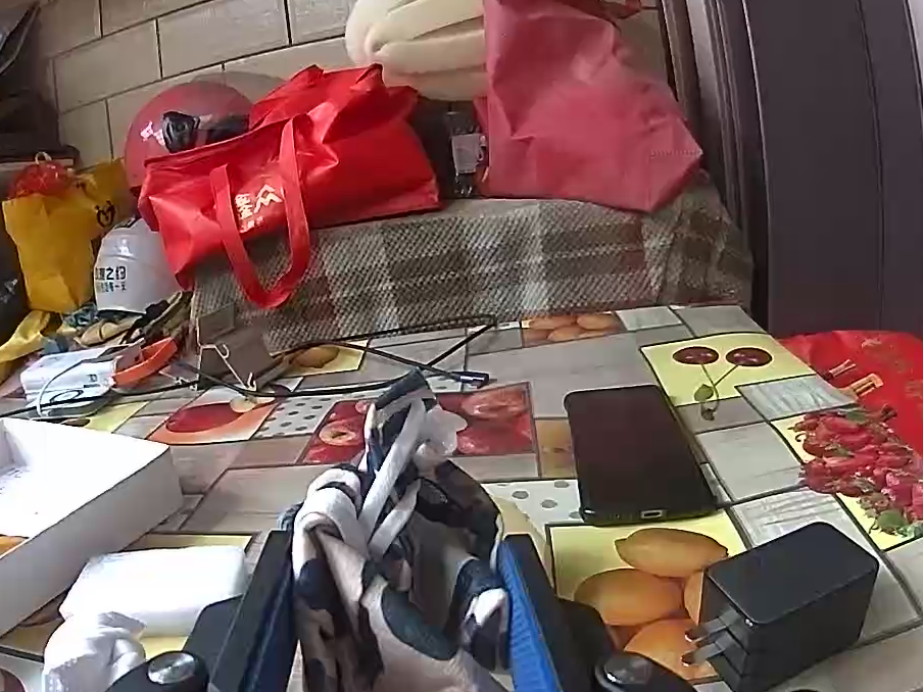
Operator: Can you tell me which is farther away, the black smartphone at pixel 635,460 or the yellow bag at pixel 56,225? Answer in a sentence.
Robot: I think the yellow bag.
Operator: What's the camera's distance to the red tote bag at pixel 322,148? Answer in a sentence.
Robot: It's about 72.9cm away.
